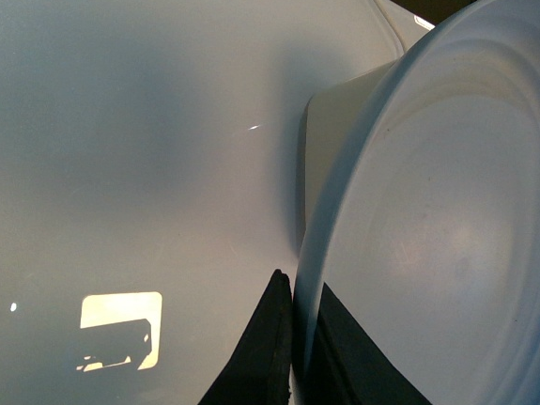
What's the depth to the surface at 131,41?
roughly 39 cm
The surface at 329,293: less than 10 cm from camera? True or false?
true
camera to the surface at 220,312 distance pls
roughly 43 cm
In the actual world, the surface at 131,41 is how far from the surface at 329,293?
roughly 40 cm
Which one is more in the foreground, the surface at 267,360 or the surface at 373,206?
the surface at 267,360
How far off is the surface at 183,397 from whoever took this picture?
roughly 40 cm
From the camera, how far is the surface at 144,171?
roughly 39 cm
